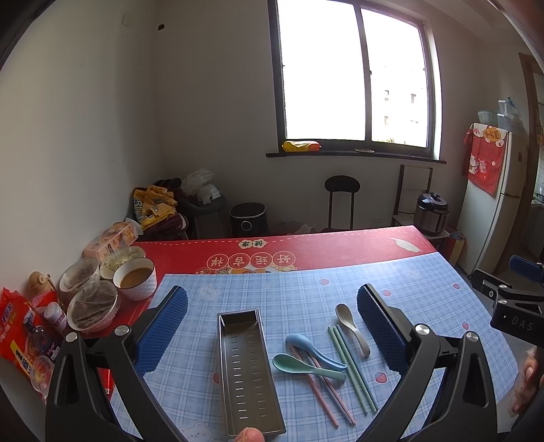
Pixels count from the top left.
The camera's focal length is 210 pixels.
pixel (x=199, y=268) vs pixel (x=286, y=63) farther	pixel (x=286, y=63)
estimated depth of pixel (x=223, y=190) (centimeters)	142.5
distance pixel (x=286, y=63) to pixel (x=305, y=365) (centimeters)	164.3
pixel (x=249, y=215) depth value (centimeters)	129.5
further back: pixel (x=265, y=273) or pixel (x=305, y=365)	pixel (x=265, y=273)
